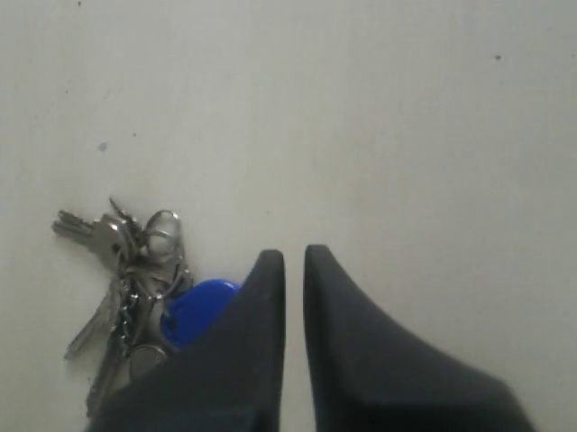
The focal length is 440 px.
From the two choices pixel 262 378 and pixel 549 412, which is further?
pixel 549 412

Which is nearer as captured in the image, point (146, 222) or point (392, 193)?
point (392, 193)

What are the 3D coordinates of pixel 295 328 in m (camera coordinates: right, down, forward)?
(0.003, 0.047, 0.159)

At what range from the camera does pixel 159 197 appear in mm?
186

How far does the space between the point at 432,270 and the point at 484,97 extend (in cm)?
5.7

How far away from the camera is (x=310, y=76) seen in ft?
0.546

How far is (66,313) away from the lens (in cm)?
19.8

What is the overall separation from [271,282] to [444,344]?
0.226 feet

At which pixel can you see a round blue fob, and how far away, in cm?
(194, 310), 17.0 cm

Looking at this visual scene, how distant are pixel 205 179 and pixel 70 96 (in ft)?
0.293

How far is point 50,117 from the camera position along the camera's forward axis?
218mm

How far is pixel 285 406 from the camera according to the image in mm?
154

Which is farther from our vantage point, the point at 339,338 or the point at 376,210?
the point at 376,210

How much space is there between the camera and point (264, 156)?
17.0cm

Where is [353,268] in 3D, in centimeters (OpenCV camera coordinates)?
(2.3, 2.5, 15.2)

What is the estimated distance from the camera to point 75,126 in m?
0.211

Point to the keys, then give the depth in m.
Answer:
[122, 280], 0.181 m

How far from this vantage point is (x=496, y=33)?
5.63 inches
